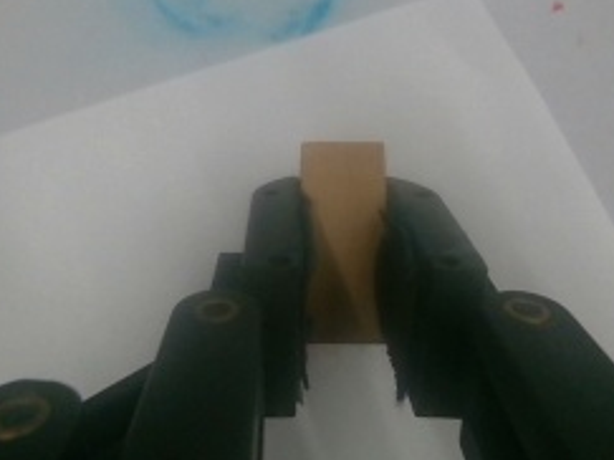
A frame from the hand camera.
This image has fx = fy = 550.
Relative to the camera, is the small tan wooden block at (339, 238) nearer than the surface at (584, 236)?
Yes
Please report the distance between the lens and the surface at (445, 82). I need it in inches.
5.4 in
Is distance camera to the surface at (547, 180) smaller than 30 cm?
Yes
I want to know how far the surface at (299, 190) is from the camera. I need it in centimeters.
9.9 cm
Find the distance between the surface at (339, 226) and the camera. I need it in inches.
3.8 in
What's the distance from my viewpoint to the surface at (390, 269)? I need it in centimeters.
8.9 cm
